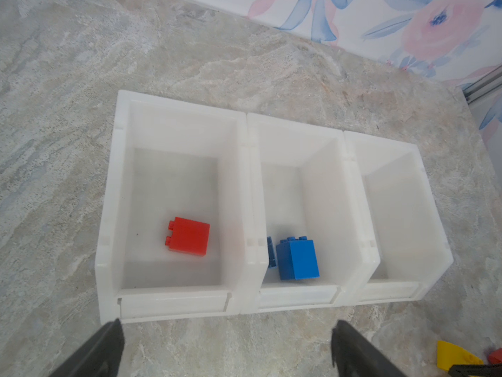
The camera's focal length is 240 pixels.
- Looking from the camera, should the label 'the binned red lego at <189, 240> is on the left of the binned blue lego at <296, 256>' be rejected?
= no
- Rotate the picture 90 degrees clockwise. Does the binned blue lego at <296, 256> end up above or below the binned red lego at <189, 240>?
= below
